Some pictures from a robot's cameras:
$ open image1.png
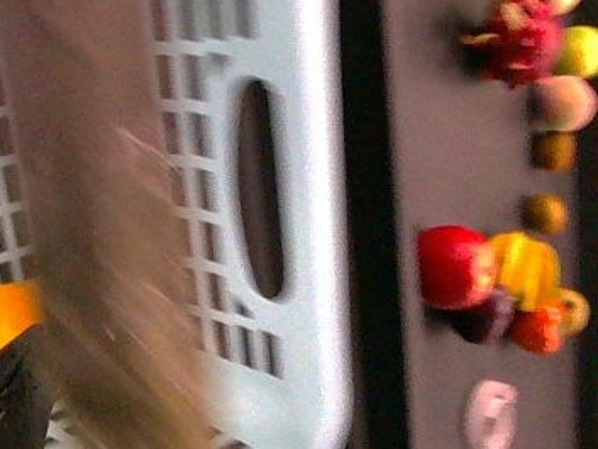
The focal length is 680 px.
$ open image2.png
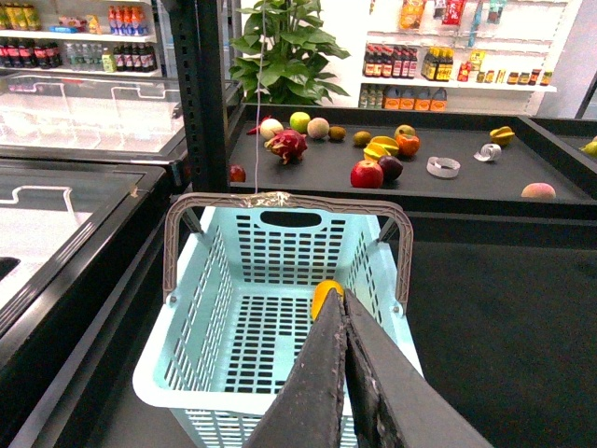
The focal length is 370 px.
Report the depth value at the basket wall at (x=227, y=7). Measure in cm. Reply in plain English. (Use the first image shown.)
Close to 32.1 centimetres.

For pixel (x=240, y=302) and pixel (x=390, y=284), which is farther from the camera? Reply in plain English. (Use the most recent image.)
My answer is pixel (x=240, y=302).

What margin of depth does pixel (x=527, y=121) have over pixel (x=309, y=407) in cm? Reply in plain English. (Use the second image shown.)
Around 151.7 centimetres deeper.

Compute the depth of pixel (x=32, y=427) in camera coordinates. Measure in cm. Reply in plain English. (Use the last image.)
The depth is 43.7 centimetres.

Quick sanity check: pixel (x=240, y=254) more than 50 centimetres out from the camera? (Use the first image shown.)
no

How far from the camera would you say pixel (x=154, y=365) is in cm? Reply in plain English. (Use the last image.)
The depth is 38.1 centimetres.

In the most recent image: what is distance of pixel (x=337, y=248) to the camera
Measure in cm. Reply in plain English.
It's about 72.4 centimetres away.

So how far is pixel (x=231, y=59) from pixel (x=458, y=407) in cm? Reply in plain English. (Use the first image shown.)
Just about 73.4 centimetres.

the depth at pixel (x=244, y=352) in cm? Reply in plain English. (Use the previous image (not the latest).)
The camera is 38.5 centimetres from pixel (x=244, y=352).

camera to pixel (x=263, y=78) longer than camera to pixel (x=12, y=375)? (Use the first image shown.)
yes

